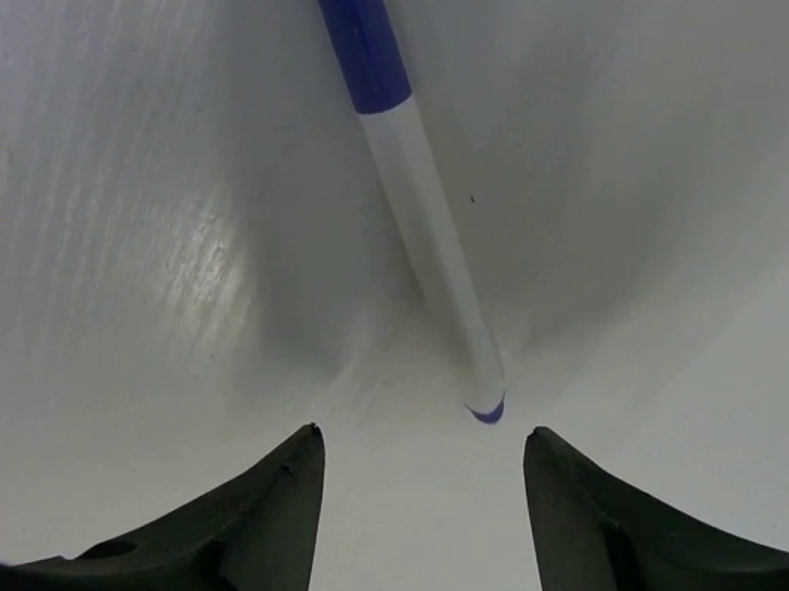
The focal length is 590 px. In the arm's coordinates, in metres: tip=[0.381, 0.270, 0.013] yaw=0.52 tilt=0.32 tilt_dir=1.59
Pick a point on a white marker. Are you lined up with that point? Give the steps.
White marker: at (355, 15)
Where the gripper would land: (408, 379)
Gap right in the image: about -0.009 m
Gap up in the image: about 0.094 m
Image right, in the arm's axes = (cos(yaw), sin(yaw)) = (cos(0.52), sin(0.52)) = (0.868, 0.497)
Image up, in the arm's axes = (-sin(yaw), cos(yaw)) = (-0.497, 0.868)
Move = gap right * image right + gap up * image up = -0.009 * (0.868, 0.497) + 0.094 * (-0.497, 0.868) = (-0.055, 0.077) m
Target = tip + move = (0.381, 0.270) + (-0.055, 0.077) = (0.326, 0.347) m
Distance to move = sqrt((-0.055)^2 + 0.077^2) = 0.095 m
Lined up (within 0.02 m)? 0.095 >= 0.02, so no
